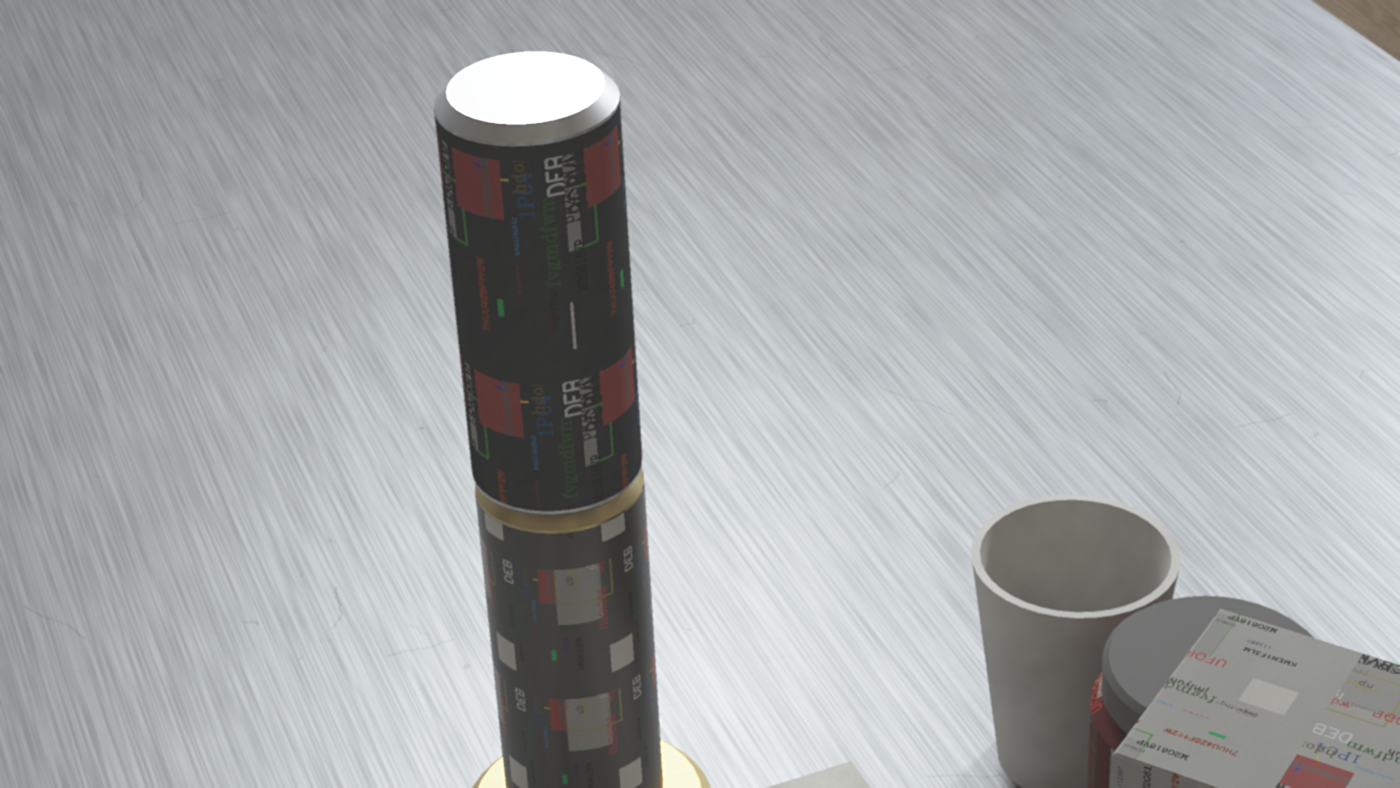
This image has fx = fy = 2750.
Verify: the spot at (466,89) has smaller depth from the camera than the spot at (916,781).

Yes.

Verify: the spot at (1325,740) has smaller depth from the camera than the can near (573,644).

Yes.

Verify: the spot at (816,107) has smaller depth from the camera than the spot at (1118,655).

No.

